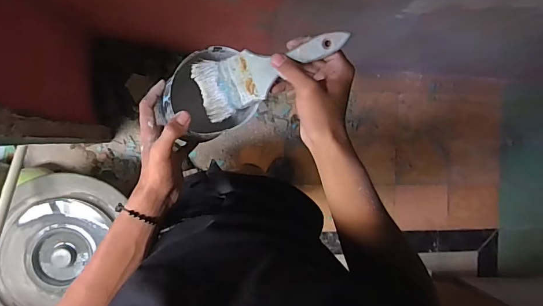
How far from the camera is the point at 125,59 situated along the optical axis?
4.325ft

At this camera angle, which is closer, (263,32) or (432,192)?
(263,32)

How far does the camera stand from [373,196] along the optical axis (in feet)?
1.531

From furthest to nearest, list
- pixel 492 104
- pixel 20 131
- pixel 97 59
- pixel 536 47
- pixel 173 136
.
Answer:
pixel 492 104 → pixel 536 47 → pixel 97 59 → pixel 20 131 → pixel 173 136

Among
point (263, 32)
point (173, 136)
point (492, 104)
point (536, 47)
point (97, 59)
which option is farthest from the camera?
point (492, 104)

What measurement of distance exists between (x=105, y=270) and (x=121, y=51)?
3.390ft

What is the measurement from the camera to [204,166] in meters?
1.580

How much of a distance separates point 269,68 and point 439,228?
163.0 centimetres

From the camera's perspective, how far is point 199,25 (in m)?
1.006

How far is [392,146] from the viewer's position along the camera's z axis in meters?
1.766

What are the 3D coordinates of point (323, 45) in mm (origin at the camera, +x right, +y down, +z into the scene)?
(59, -123, 440)

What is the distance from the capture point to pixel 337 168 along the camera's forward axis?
45.3 centimetres

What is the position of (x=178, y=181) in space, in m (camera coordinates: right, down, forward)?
(-0.128, 0.039, 0.523)

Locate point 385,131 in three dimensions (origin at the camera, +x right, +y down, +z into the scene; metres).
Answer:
(0.519, -0.100, 1.775)

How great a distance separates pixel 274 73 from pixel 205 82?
0.299 ft

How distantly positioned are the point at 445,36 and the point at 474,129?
0.489 metres

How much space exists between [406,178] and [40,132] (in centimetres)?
150.6

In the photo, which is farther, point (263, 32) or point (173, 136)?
point (263, 32)

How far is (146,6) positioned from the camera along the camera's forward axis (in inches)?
36.67

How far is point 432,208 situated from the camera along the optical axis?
1823 mm

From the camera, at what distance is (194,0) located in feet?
3.095

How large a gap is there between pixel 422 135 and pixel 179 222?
1.553m

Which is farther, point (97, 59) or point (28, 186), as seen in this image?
point (97, 59)
